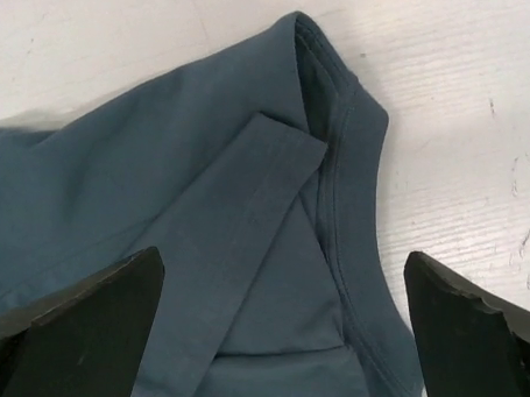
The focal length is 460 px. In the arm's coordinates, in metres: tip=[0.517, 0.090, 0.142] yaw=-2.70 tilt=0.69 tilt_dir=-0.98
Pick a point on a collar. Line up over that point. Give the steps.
Collar: pixel (354, 206)
Where the gripper would land: (316, 200)
Offset right in the picture ≈ 0.023 m
Offset up in the picture ≈ -0.003 m
Picture right, in the arm's axes = (cos(yaw), sin(yaw)) = (cos(-2.70), sin(-2.70)) = (-0.904, -0.427)
Picture up, in the arm's axes = (-sin(yaw), cos(yaw)) = (0.427, -0.904)
Move = offset right × picture right + offset up × picture up = 0.023 × (-0.904, -0.427) + (-0.003) × (0.427, -0.904) = (-0.022, -0.007) m
Goal = tip + move = (0.517, 0.090) + (-0.022, -0.007) = (0.495, 0.083) m
Length of the move = √((-0.022)² + (-0.007)²) = 0.023 m
Lined up to begin with (within 0.02 m)? 0.023 ≥ 0.02, so no
